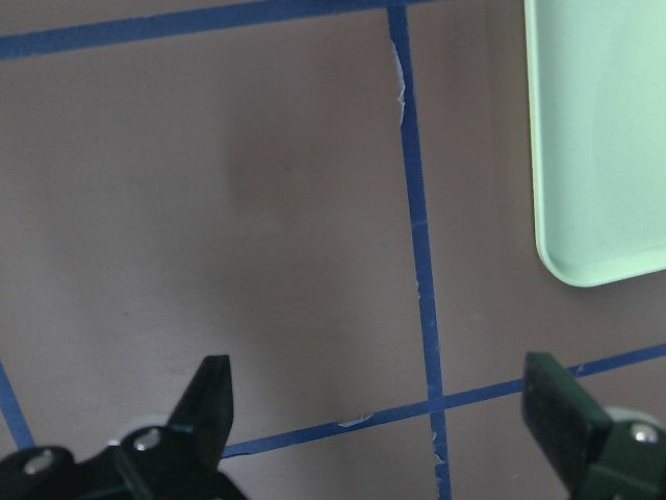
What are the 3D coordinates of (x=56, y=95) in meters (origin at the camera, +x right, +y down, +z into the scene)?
(-0.134, -0.072, 0.227)

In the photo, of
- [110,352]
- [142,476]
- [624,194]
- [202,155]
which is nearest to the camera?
[142,476]

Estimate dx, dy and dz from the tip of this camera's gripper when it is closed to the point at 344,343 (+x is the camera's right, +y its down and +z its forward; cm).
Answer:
(-0.9, 1.7, 12.8)

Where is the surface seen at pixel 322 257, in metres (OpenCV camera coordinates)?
(-0.011, 0.005, 0.271)

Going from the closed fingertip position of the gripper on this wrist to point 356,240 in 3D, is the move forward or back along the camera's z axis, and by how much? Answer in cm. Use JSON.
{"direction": "forward", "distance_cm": 11.2}

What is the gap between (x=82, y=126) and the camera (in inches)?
9.17

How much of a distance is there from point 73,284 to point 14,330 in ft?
0.13

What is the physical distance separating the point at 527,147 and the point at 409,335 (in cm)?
12.8

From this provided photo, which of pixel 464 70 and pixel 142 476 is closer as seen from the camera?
pixel 142 476

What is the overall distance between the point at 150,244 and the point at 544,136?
22.2cm

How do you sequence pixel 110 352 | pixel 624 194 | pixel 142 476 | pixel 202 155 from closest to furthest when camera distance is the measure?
pixel 142 476
pixel 202 155
pixel 110 352
pixel 624 194

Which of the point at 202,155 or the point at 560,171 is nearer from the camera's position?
the point at 202,155

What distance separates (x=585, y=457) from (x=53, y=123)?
0.25 metres

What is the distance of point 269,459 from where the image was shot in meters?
0.30

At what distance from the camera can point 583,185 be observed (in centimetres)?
28.3

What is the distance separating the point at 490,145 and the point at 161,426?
0.733ft

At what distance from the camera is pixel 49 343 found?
25.9 centimetres

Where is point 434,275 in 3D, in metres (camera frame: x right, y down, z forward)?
(0.054, 0.016, 0.285)

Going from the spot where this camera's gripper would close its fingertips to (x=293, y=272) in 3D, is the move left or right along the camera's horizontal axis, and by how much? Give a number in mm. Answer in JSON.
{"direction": "left", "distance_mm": 38}

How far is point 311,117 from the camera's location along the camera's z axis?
0.25m

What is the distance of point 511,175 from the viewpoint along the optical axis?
0.903 feet

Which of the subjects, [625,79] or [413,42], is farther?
[625,79]

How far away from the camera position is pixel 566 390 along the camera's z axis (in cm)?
11.9

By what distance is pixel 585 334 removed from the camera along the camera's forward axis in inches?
12.39

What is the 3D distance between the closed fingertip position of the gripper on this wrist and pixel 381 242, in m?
0.12

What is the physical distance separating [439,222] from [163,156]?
151 mm

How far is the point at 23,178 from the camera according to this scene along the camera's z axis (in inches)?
9.25
